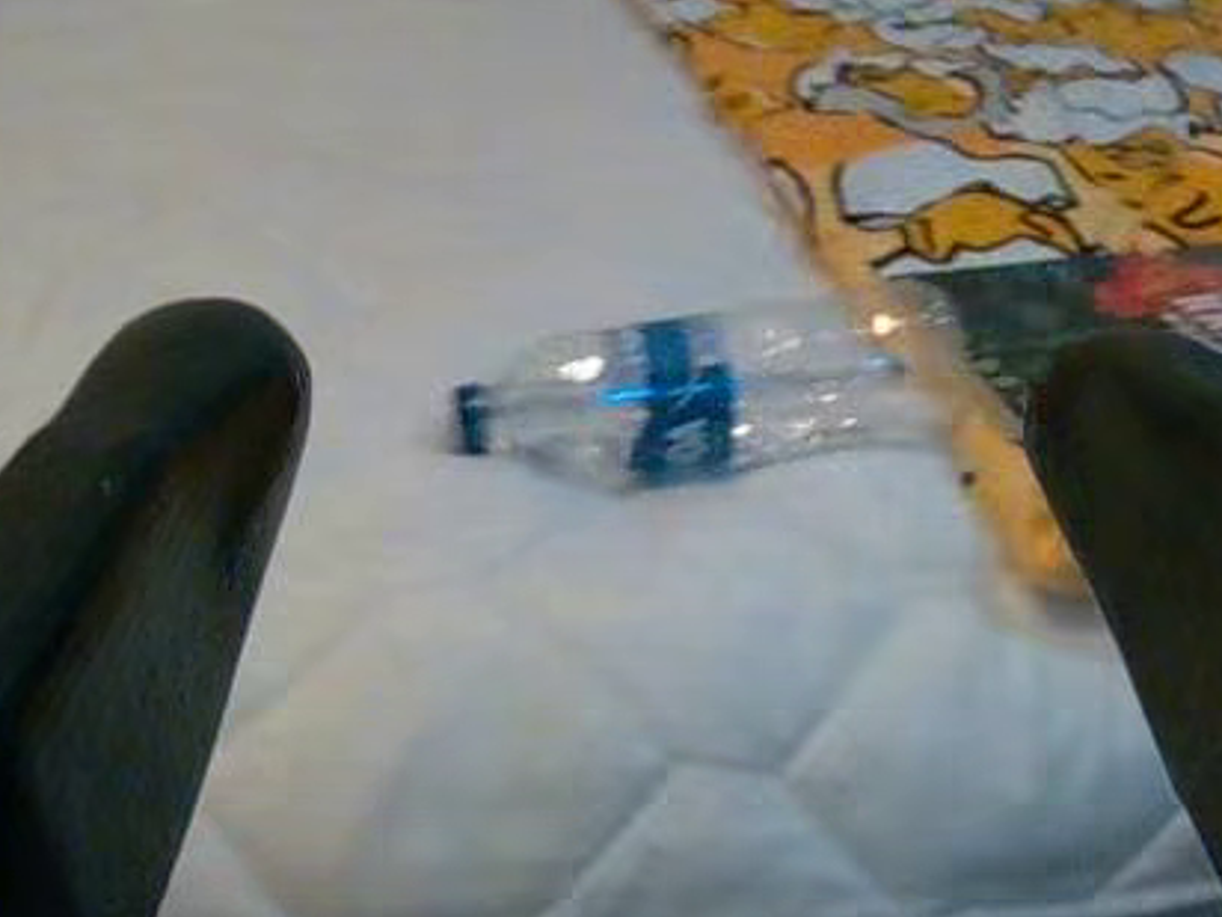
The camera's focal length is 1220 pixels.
Q1. For this image, determine the depth of the blanket.
A1. 869 millimetres.

Q2. What distance separates the bottle from the camera?
A2. Roughly 466 millimetres from the viewpoint.

Q3. The bottle located at 686,399 and the blanket located at 959,90: distance?
A3. My estimate is 499 millimetres.

Q4. Edge to edge, how wide is the bottle?
A4. Somewhere near 64 millimetres.

Q5. What is the true length of the bottle, not its size in pixels?
A5. Maybe 197 millimetres.

